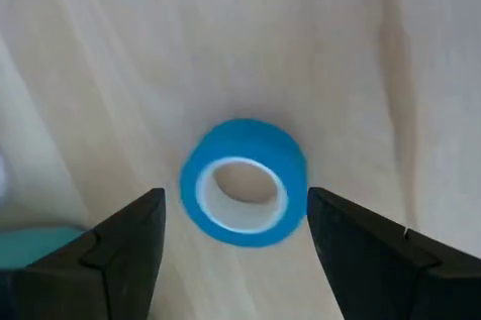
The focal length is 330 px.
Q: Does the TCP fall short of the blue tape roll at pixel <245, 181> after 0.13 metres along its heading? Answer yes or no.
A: No.
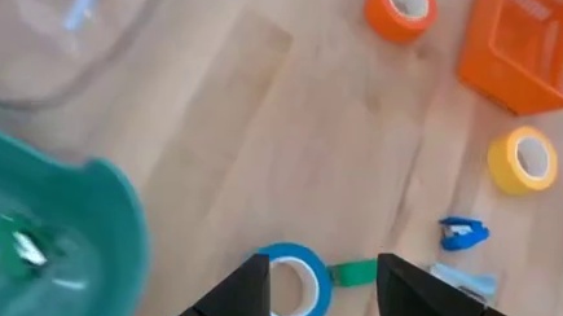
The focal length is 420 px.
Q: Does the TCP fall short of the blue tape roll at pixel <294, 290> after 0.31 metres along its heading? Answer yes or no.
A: No.
